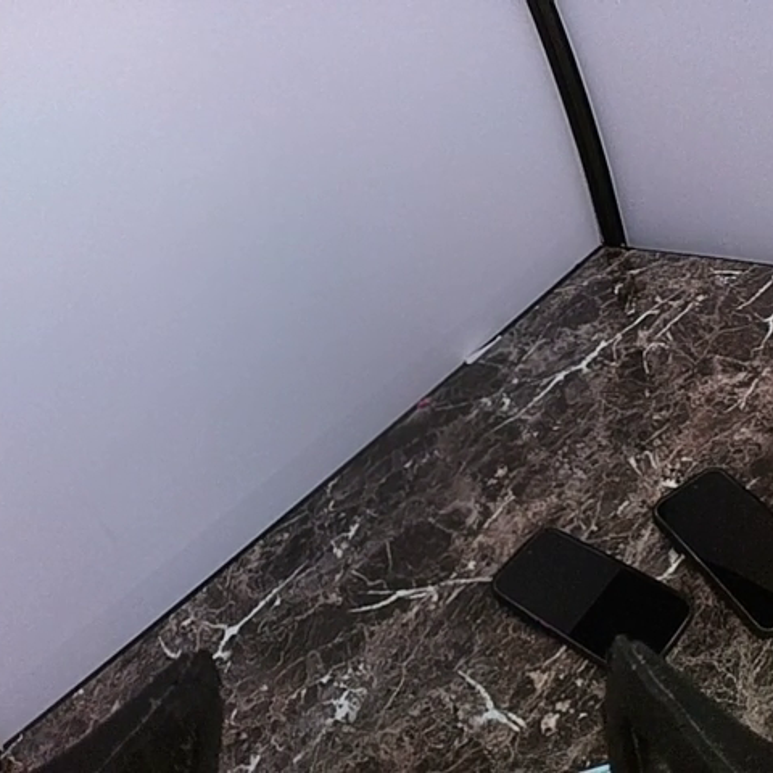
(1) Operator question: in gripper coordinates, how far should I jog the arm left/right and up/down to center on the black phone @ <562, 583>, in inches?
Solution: right: 4.6 and down: 8.0
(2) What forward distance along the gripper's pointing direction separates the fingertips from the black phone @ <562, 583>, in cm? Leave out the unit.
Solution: 23.2
